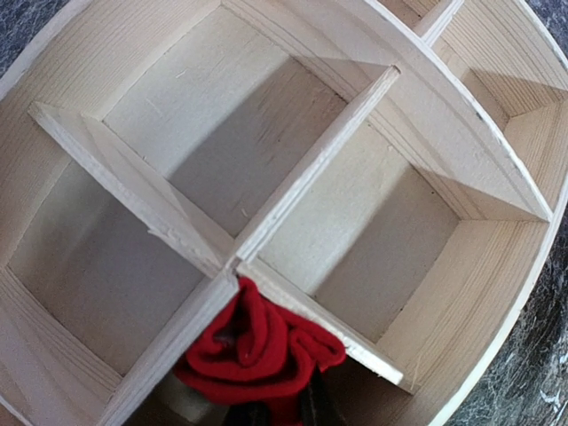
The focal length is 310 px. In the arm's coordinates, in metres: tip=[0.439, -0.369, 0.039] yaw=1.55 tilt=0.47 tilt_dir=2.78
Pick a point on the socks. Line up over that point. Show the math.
Socks: at (257, 346)
Spot straight below the gripper: (283, 373)
Gap right in the picture ≈ -0.009 m
Gap up in the picture ≈ 0.020 m
Picture right, in the arm's axes = (cos(yaw), sin(yaw)) = (cos(1.55), sin(1.55)) = (0.021, 1.000)
Picture up, in the arm's axes = (-sin(yaw), cos(yaw)) = (-1.000, 0.021)
Move = gap right × picture right + gap up × picture up = -0.009 × (0.021, 1.000) + 0.020 × (-1.000, 0.021) = (-0.020, -0.009) m
Goal = tip + move = (0.439, -0.369) + (-0.020, -0.009) = (0.419, -0.378) m
Distance to move = √((-0.020)² + (-0.009)²) = 0.022 m
Already lined up (within 0.02 m)? 0.022 ≥ 0.02, so no
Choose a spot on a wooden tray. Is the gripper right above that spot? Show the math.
Wooden tray: at (311, 161)
Spot straight below the gripper: (283, 373)
Gap right in the picture ≈ 0.006 m
Gap up in the picture ≈ 0.065 m
Picture right, in the arm's axes = (cos(yaw), sin(yaw)) = (cos(1.55), sin(1.55)) = (0.021, 1.000)
Picture up, in the arm's axes = (-sin(yaw), cos(yaw)) = (-1.000, 0.021)
Move = gap right × picture right + gap up × picture up = 0.006 × (0.021, 1.000) + 0.065 × (-1.000, 0.021) = (-0.065, 0.007) m
Goal = tip + move = (0.439, -0.369) + (-0.065, 0.007) = (0.374, -0.362) m
Distance to move = √((-0.065)² + 0.007²) = 0.065 m
Lined up (within 0.02 m)? 0.065 ≥ 0.02, so no
